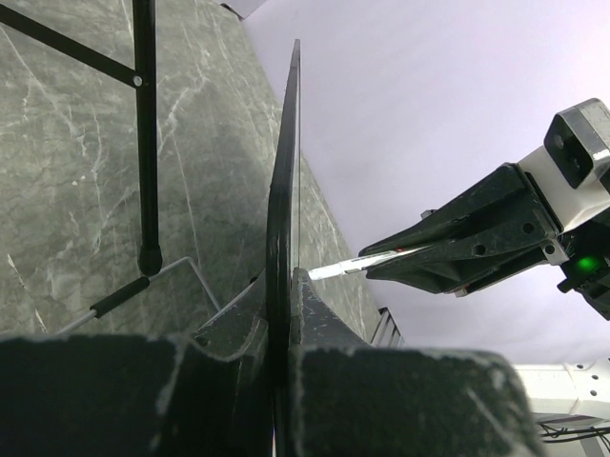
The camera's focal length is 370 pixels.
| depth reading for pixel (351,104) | 29.9 inches |
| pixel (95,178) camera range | 12.5 inches |
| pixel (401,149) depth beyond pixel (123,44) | 12.6 inches |
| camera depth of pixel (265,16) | 31.0 inches |
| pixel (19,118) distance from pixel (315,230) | 18.3 inches |
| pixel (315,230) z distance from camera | 26.4 inches |
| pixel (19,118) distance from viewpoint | 11.1 inches |
